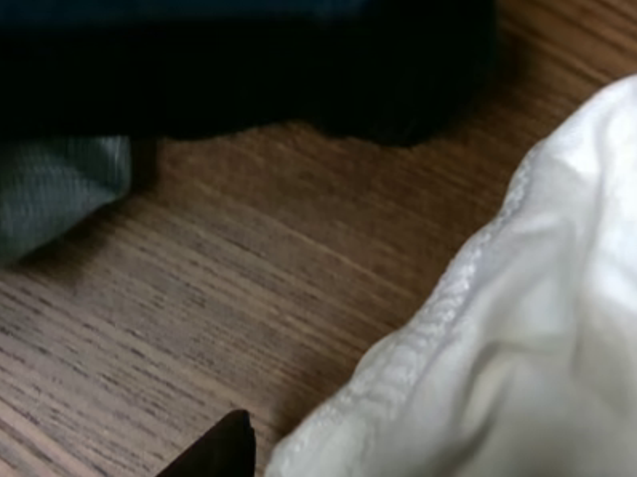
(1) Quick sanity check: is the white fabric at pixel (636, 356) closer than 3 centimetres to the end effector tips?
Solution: No
